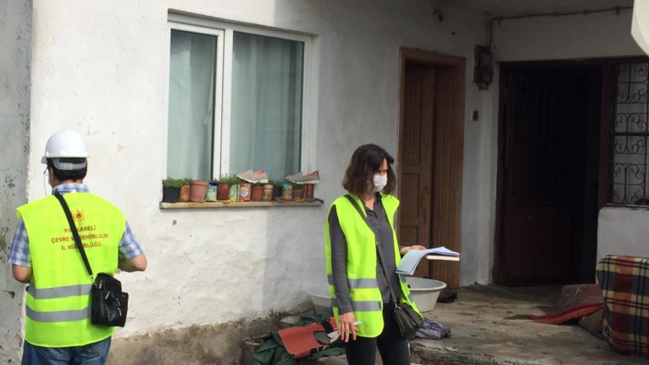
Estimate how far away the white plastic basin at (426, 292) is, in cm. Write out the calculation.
Endpoints: (407, 285), (447, 285)
Actual size ≈ 27.3 cm
Size in pixels = 447 - 407 = 40 px
Focal length ≈ 940 px
Depth = focal length * actual size / size in pixels = 940 * 27.3 / 40 = 641.5 cm
